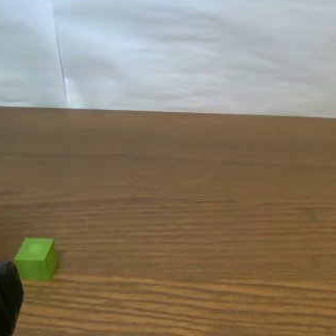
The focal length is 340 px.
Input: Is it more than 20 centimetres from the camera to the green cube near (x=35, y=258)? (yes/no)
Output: Yes
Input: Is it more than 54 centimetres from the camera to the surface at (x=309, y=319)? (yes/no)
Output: No
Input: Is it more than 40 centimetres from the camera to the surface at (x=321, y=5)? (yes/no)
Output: Yes
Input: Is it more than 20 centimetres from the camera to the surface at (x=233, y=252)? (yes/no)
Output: Yes
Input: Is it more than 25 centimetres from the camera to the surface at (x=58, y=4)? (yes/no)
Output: Yes
